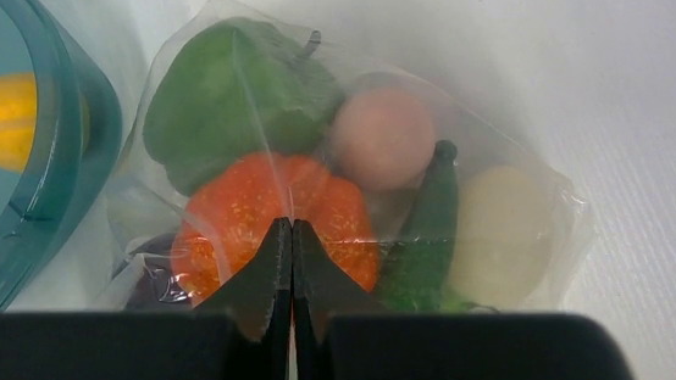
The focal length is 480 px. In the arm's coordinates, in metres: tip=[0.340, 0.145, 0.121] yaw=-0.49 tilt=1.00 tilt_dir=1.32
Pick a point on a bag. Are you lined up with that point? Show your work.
Bag: pixel (483, 204)
Going straight down, the gripper lands at: (368, 222)
Offset right in the picture ~ 0.057 m
Offset up in the picture ~ 0.009 m
Picture right, in the arm's axes = (cos(yaw), sin(yaw)) = (cos(-0.49), sin(-0.49)) = (0.882, -0.471)
Picture up, in the arm's axes = (-sin(yaw), cos(yaw)) = (0.471, 0.882)
Move = offset right * picture right + offset up * picture up = 0.057 * (0.882, -0.471) + 0.009 * (0.471, 0.882) = (0.055, -0.019) m
New position = tip + move = (0.340, 0.145) + (0.055, -0.019) = (0.395, 0.126) m
Length of the move = sqrt(0.055**2 + (-0.019)**2) = 0.058 m
Lined up (within 0.02 m)? 0.058 >= 0.02, so no
